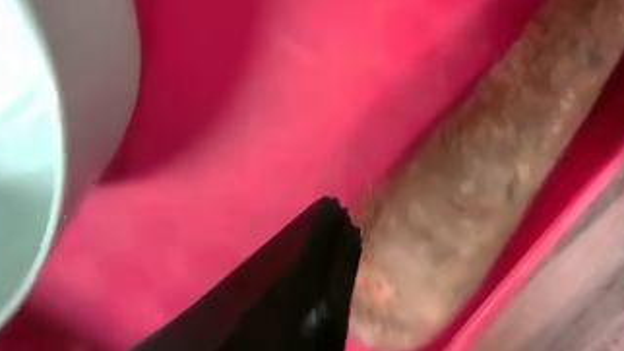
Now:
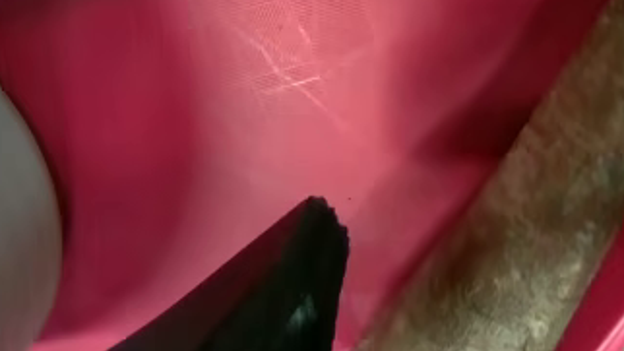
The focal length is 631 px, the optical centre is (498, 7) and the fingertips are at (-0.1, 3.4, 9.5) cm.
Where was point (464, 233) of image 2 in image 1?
[473, 99]
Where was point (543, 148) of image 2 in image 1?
[541, 35]
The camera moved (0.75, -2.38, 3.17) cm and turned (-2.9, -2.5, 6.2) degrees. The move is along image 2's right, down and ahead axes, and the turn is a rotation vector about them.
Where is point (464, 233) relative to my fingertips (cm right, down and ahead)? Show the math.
Match in image 1: (473, 99)
Lens distortion: small
Corrected for the turn = (473, 99) rotated by (2.9, 2.5, -6.2) degrees = (509, 67)
Disparity in y = 67 - 233 = -166 px
Pixels from centre = 67 - 7 = 60 px
Depth = (focal length * move down - pixels from centre * move ahead) / disparity = (631 * (-2.38) - 60 * 3.17) / (-166) = (-1501.78 - 190.2) / (-166) = -1691.98 / (-166) = 10.2 cm
Right of the camera = (x - centre x) * depth / focal length = (464 - 498) * 10.2 / 631 = -0.5 cm
Down from the camera = (y - centre y) * depth / focal length = (233 - 7) * 10.2 / 631 = 3.7 cm
Offset = (right, down, depth) - fingertips = (-0.5, 3.7, 10.2) - (-0.1, 3.4, 9.5) = (-0.4, 0.3, 0.7) cm
Between the fingers? yes
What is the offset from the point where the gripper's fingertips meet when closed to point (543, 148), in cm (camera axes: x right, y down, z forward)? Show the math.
Match in image 1: (541, 35)
Lens distortion: small
Corrected for the turn = (541, 35) rotated by (2.9, 2.5, -6.2) degrees = (570, -3)
Disparity in y = -3 - 148 = -151 px
Pixels from centre = -3 - 7 = -10 px
Depth = (focal length * move down - pixels from centre * move ahead) / disparity = (631 * (-2.38) - (-10) * 3.17) / (-151) = (-1501.78 - (-31.7)) / (-151) = -1470.08 / (-151) = 9.7 cm
Right of the camera = (x - centre x) * depth / focal length = (543 - 498) * 9.7 / 631 = 0.7 cm
Down from the camera = (y - centre y) * depth / focal length = (148 - 7) * 9.7 / 631 = 2.2 cm
Offset = (right, down, depth) - fingertips = (0.7, 2.2, 9.7) - (-0.1, 3.4, 9.5) = (0.8, -1.2, 0.2) cm
Between the fingers? maybe
